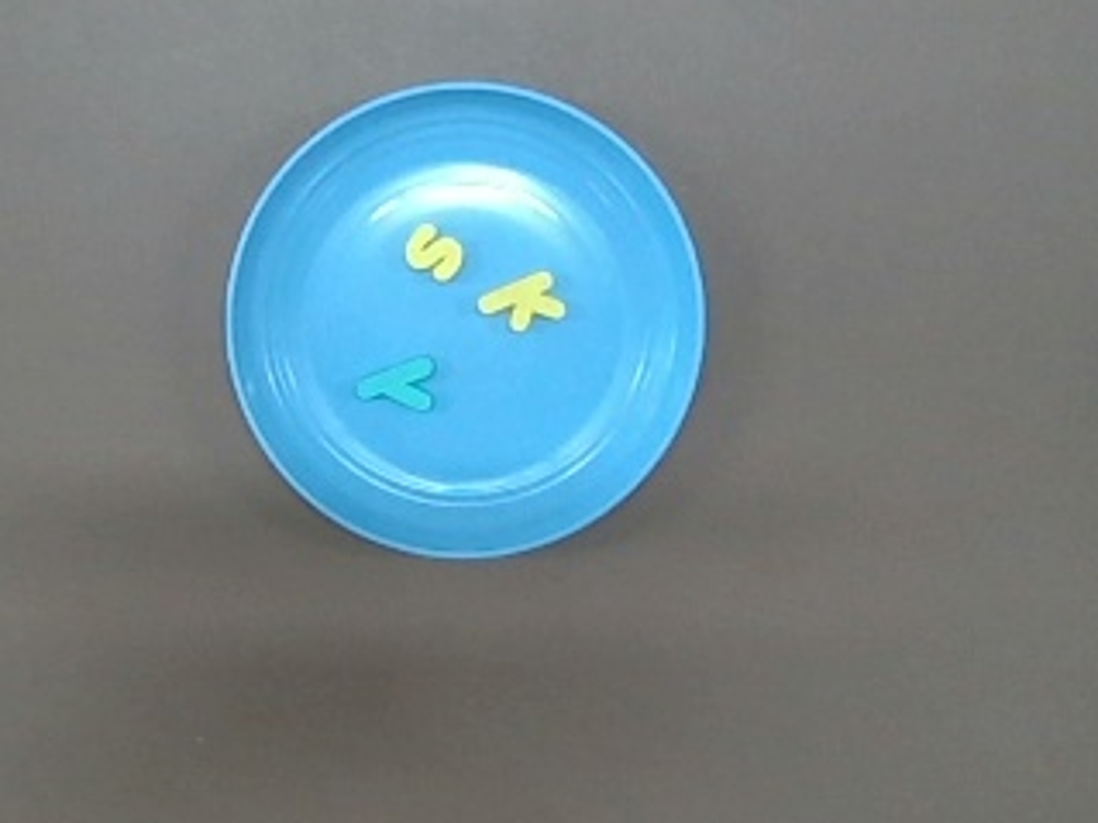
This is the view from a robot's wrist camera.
- Width of the blue plate near [462, 318] please.
- 20 centimetres.
- How much distance separates the camera from the blue plate near [462, 318]?
- 57 centimetres.
